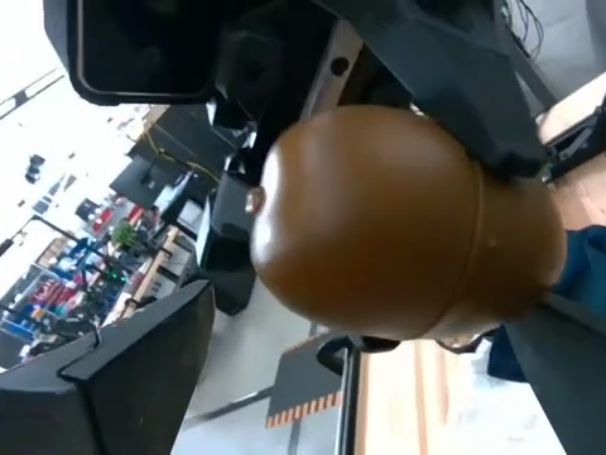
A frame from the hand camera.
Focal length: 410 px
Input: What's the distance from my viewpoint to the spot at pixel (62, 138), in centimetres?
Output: 423
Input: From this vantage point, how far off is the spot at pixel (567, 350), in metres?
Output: 0.08
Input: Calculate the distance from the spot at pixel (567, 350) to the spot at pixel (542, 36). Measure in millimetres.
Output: 3014
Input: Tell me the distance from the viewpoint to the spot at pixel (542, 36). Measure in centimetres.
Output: 243
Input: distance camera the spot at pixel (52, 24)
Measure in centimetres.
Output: 13
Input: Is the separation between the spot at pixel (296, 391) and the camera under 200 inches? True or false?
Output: true
